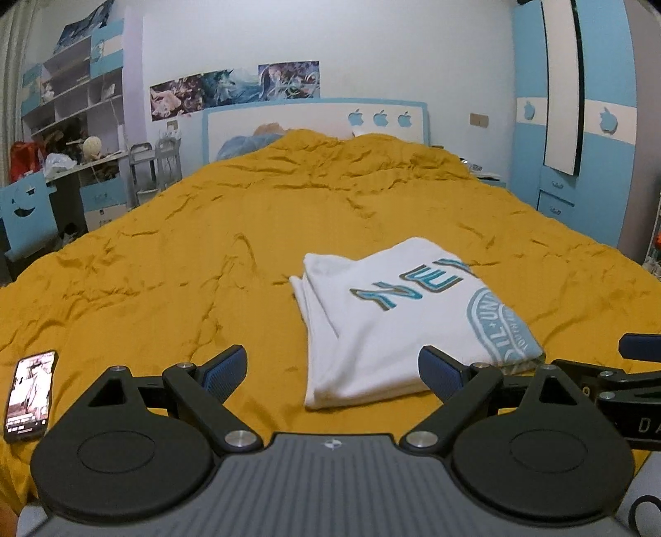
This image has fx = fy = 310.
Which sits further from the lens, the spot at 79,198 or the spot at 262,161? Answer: The spot at 79,198
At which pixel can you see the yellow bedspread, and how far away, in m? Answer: 207,256, 0.59 m
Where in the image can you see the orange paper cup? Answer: I can't answer that: there isn't an orange paper cup in the photo.
